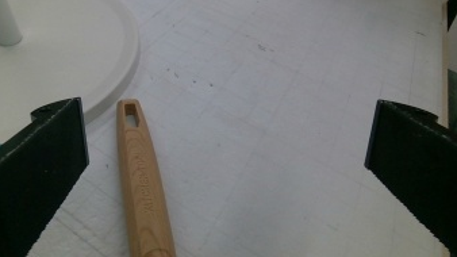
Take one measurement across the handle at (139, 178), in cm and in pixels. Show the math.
Physical size ≈ 2.4 cm
Edge pixels: (120, 181), (160, 176)
Size in the image = sqrt((160 - 120)^2 + (181 - 176)^2) = 40 px
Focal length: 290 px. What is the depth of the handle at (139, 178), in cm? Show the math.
Distance from the camera = focal length * physical size / size in the image = 290 * 2.4 / 40 = 17.4 cm
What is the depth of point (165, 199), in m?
0.166
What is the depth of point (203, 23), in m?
0.301
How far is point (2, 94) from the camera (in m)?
0.204
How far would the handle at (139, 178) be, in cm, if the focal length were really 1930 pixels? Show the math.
Distance from the camera = focal length * physical size / size in the image = 1930 * 2.4 / 40 = 115.8 cm
